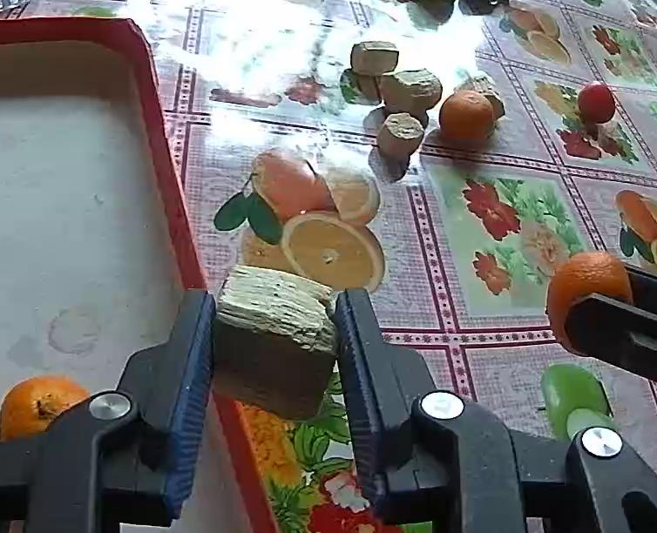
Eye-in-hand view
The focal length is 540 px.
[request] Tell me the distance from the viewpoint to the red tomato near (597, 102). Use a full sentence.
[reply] Along the camera's viewing axis, the red tomato near (597, 102) is 0.375 m out.
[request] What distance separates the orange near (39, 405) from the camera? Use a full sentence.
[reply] The picture puts the orange near (39, 405) at a depth of 0.139 m.
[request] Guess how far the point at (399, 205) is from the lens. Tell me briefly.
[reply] The depth of the point at (399, 205) is 0.273 m.
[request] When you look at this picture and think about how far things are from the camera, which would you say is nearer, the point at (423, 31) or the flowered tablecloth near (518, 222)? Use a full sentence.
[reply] Out of the point at (423, 31) and the flowered tablecloth near (518, 222), closest to the camera is the flowered tablecloth near (518, 222).
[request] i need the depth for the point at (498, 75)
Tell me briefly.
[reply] The point at (498, 75) sits 0.387 m from the camera.
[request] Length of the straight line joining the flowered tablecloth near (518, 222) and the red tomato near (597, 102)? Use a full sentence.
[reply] In the real scene, the flowered tablecloth near (518, 222) and the red tomato near (597, 102) are separated by 0.168 m, point to point.
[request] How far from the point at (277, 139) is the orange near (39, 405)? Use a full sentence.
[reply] Taking depth into account, the orange near (39, 405) and the point at (277, 139) are 0.186 m apart.
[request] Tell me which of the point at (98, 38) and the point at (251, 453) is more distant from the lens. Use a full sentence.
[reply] Looking at the point at (98, 38) and the point at (251, 453), the one further back is the point at (98, 38).
